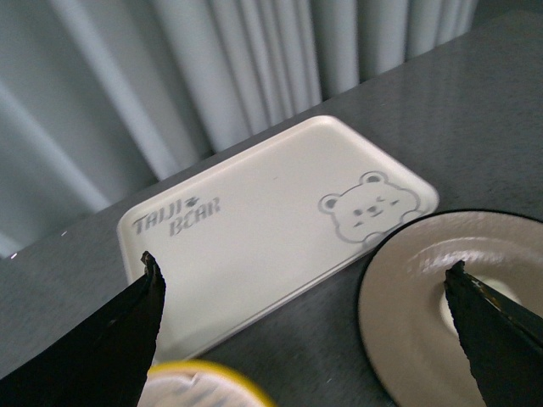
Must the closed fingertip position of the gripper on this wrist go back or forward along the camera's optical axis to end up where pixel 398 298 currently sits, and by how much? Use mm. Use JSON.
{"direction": "forward", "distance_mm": 208}

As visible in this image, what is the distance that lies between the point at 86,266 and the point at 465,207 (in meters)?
0.511

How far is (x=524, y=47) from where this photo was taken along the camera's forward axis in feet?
1.981

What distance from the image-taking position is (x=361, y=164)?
19.37 inches

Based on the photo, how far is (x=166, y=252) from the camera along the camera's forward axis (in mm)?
467

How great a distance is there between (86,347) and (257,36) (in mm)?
513

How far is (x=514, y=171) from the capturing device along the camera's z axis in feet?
1.363

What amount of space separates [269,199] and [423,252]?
232 mm

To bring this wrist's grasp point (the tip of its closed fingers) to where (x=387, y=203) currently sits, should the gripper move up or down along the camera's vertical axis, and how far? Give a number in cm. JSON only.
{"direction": "up", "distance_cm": 2.8}

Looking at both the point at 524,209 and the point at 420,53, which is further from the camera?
the point at 420,53

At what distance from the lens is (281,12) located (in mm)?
496

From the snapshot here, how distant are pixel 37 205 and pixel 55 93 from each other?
0.192 metres

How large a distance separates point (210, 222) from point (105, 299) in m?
0.169

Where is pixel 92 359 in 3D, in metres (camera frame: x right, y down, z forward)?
(-0.035, 0.030, 0.066)

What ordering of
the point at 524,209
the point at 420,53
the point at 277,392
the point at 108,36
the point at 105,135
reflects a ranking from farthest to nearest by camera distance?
the point at 420,53
the point at 105,135
the point at 108,36
the point at 524,209
the point at 277,392

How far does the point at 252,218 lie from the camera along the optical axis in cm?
47.6

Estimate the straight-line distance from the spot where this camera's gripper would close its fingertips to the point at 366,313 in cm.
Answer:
21.6

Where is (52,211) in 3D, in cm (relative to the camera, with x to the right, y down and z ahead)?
(-36.2, 0.5, 55.5)

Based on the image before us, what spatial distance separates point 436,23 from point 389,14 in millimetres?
120

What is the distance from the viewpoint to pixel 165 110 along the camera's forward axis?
0.523 metres

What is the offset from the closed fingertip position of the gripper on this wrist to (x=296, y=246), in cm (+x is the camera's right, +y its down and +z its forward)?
(2.2, 2.5, 31.5)

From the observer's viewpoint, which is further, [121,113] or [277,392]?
[121,113]

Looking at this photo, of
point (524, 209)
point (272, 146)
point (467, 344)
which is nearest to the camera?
point (467, 344)

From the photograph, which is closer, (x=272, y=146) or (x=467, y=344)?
(x=467, y=344)

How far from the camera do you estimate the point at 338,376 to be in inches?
11.90

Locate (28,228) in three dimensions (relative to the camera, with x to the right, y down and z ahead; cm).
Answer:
(-39.1, 3.2, 54.1)

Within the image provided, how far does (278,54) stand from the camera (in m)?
0.538
